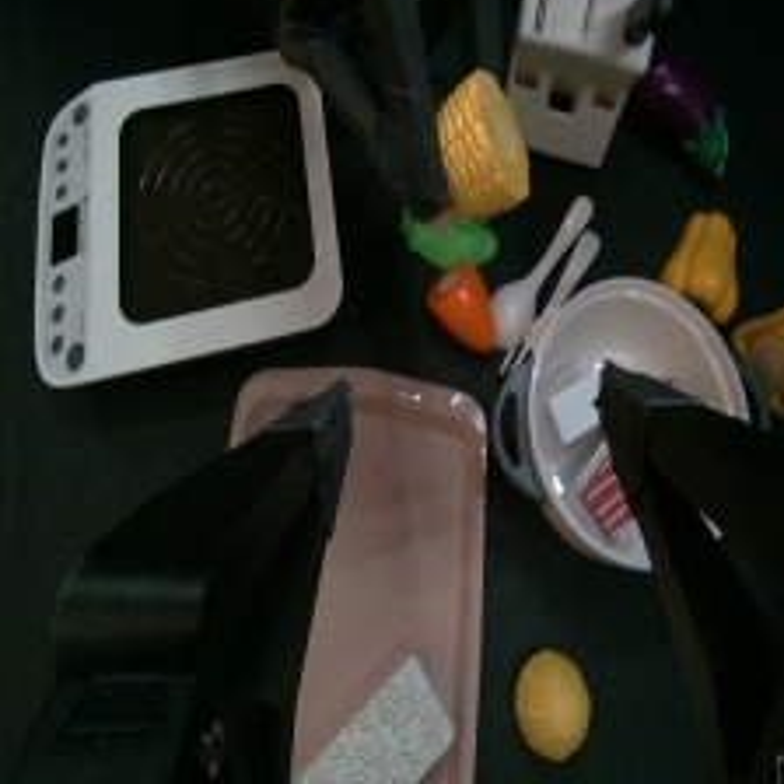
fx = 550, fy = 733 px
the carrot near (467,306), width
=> To fit around the carrot near (467,306), the fingers should spread 3 cm.
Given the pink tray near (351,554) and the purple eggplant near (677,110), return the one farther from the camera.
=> Measured from the camera, the farther of the pink tray near (351,554) and the purple eggplant near (677,110) is the purple eggplant.
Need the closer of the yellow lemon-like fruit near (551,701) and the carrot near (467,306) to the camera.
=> Comparing the yellow lemon-like fruit near (551,701) and the carrot near (467,306), the smaller distance from the camera belongs to the yellow lemon-like fruit.
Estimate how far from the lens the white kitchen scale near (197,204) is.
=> The range from the camera to the white kitchen scale near (197,204) is 33 cm.
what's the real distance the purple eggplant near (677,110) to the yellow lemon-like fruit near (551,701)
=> The actual distance between the purple eggplant near (677,110) and the yellow lemon-like fruit near (551,701) is close to 29 cm.
